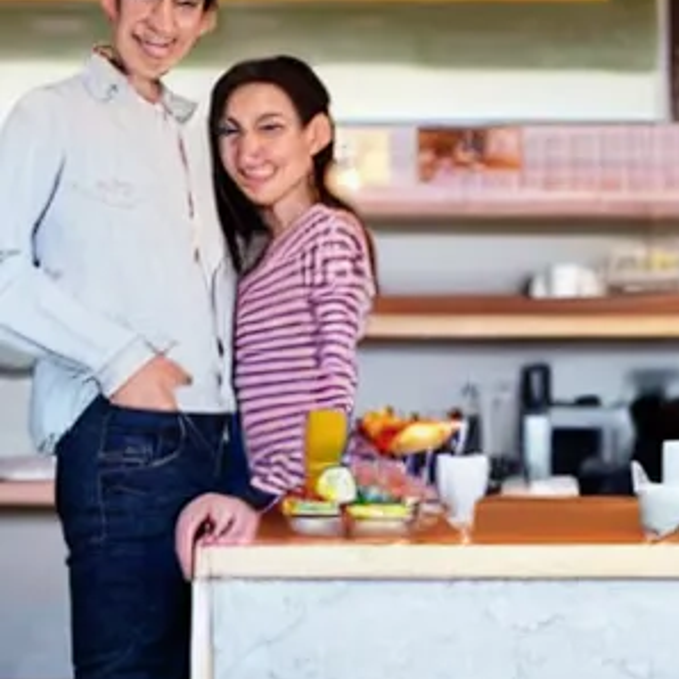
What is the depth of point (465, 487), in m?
2.51
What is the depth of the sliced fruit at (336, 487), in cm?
245.0
